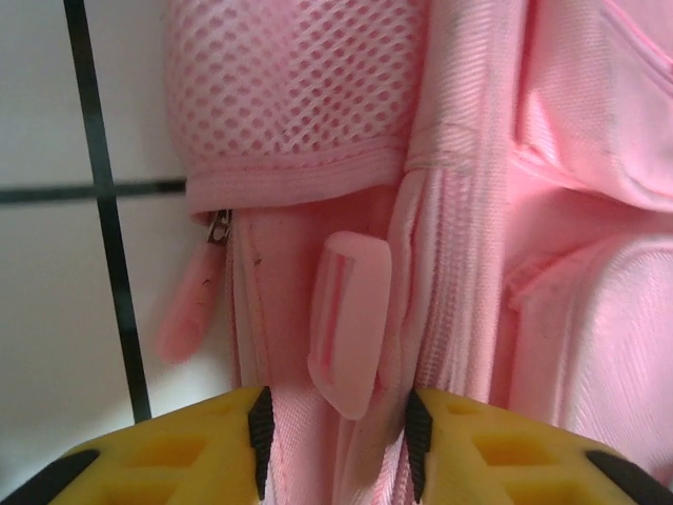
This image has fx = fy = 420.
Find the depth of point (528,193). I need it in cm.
13.7 centimeters
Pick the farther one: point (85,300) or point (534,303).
point (534,303)
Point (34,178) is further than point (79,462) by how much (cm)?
2.8 centimeters
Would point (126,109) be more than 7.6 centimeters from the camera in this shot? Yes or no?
yes
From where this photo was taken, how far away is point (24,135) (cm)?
8.8 centimeters
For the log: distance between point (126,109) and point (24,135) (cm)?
2.2 centimeters
